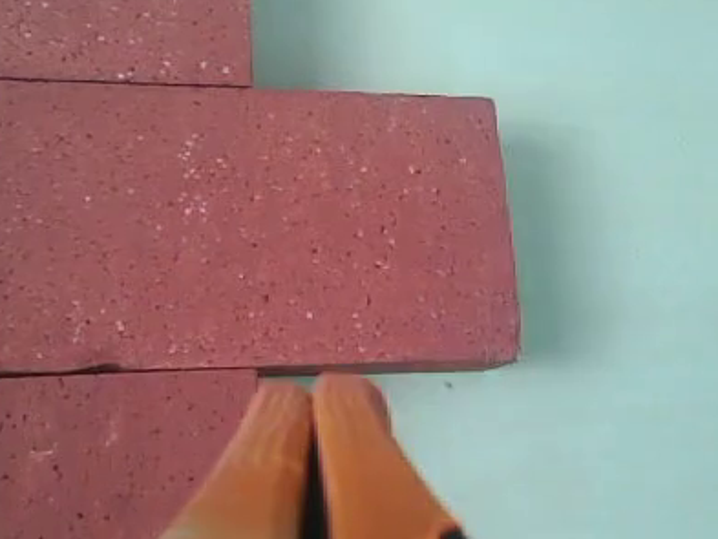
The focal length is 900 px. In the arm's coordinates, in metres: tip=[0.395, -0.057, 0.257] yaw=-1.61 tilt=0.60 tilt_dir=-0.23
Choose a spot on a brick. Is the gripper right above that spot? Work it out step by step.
Brick: pixel (130, 227)
Where the gripper would land: (226, 424)
Gap right in the image ≈ -0.041 m
Gap up in the image ≈ 0.075 m
Image right, in the arm's axes = (cos(yaw), sin(yaw)) = (cos(-1.61), sin(-1.61)) = (-0.039, -0.999)
Image up, in the arm's axes = (-sin(yaw), cos(yaw)) = (0.999, -0.039)
Move = gap right * image right + gap up * image up = -0.041 * (-0.039, -0.999) + 0.075 * (0.999, -0.039) = (0.077, 0.038) m
New position = tip + move = (0.395, -0.057) + (0.077, 0.038) = (0.472, -0.019) m
Distance to move = sqrt(0.077^2 + 0.038^2) = 0.086 m
Lined up (within 0.02 m)? 0.086 >= 0.02, so no
